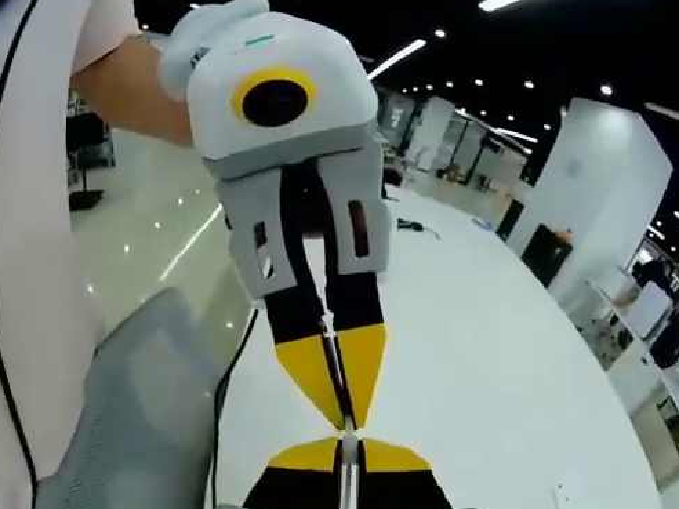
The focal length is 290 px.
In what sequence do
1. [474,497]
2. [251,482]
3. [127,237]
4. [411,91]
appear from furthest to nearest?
[411,91] → [127,237] → [474,497] → [251,482]

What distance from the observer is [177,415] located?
264mm

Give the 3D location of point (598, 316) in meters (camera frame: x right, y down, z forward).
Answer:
(2.874, 0.547, 2.236)

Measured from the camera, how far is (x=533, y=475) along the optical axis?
318mm

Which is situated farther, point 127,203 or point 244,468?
point 127,203

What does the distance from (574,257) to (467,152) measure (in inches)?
178.46

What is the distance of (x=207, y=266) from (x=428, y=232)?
1.712m

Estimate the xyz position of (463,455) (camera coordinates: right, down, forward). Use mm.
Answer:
(196, 310, 347)

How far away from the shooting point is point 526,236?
2703 millimetres

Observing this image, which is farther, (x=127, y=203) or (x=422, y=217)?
(x=127, y=203)

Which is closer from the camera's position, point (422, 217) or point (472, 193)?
point (422, 217)

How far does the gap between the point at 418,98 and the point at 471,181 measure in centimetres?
218.9

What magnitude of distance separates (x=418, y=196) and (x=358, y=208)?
164.4 centimetres

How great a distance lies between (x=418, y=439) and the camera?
363mm

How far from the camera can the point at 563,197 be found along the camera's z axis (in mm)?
2261

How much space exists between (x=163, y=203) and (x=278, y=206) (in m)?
3.301

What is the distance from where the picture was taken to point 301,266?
136mm

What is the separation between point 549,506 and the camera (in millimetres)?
256

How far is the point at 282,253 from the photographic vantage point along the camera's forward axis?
12.8 centimetres

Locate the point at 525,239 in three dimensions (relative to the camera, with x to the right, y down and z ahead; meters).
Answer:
(2.000, -0.236, 2.714)

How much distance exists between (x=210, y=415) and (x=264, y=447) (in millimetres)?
86

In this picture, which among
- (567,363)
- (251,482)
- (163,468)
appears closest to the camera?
(163,468)

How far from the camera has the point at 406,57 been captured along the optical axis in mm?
4337
